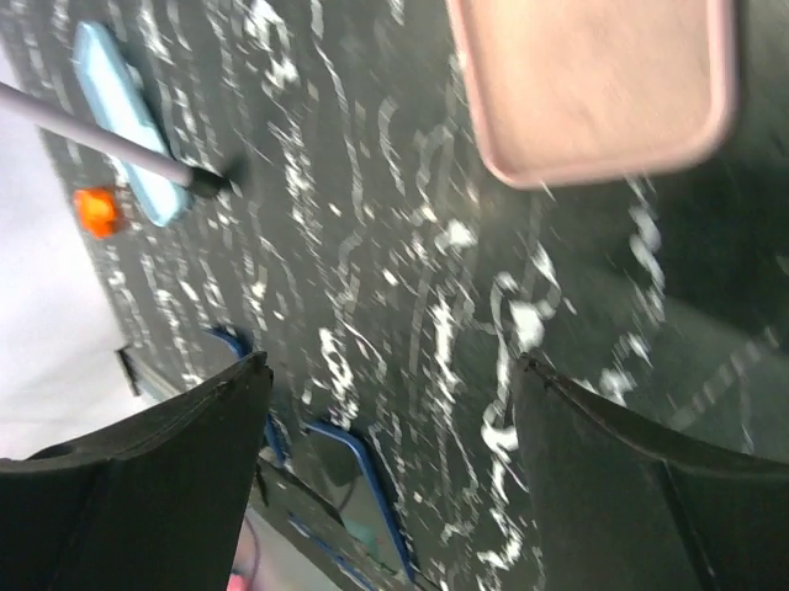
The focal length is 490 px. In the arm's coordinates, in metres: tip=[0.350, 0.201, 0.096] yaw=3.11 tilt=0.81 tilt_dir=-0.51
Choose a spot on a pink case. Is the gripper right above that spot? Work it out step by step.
Pink case: at (587, 91)
Where the gripper would land: (523, 279)
Offset right in the image ≈ 0.014 m
Offset up in the image ≈ 0.072 m
Image right, in the arm's axes = (cos(yaw), sin(yaw)) = (cos(3.11), sin(3.11)) = (-1.000, 0.032)
Image up, in the arm's axes = (-sin(yaw), cos(yaw)) = (-0.032, -1.000)
Move = offset right · image right + offset up · image up = 0.014 · (-1.000, 0.032) + 0.072 · (-0.032, -1.000) = (-0.016, -0.072) m
Goal = tip + move = (0.350, 0.201) + (-0.016, -0.072) = (0.334, 0.129) m
Length of the move = √((-0.016)² + (-0.072)²) = 0.074 m
Lined up (within 0.02 m)? 0.074 ≥ 0.02, so no
